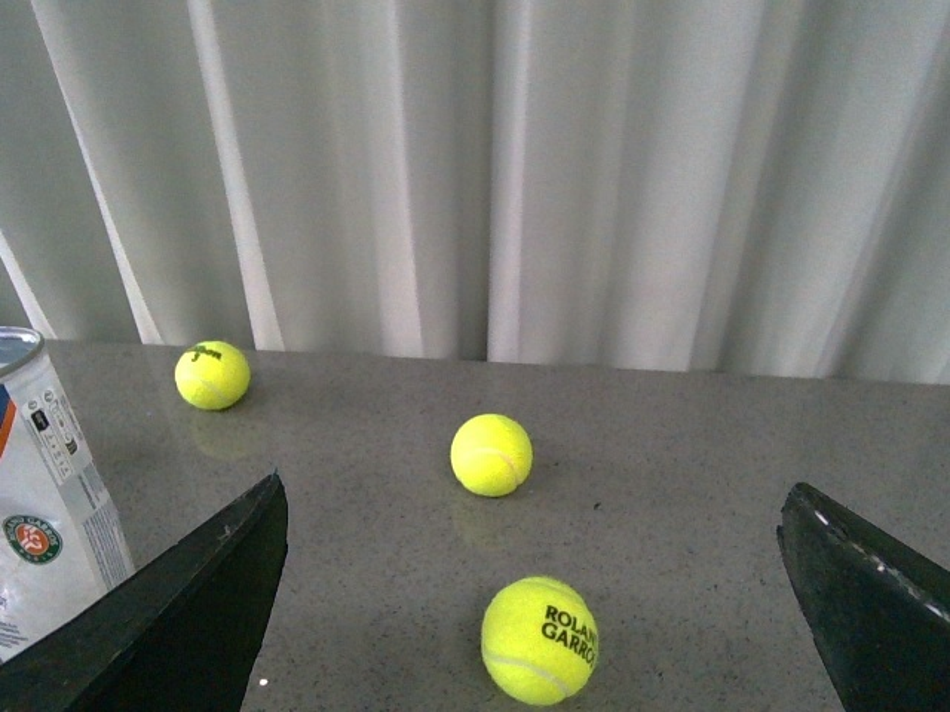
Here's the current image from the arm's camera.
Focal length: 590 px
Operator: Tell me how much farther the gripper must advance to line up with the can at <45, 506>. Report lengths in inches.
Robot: ~5.0 in
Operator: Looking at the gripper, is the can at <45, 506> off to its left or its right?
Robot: left
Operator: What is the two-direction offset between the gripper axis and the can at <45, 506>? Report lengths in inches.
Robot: left 8.3 in, down 4.9 in
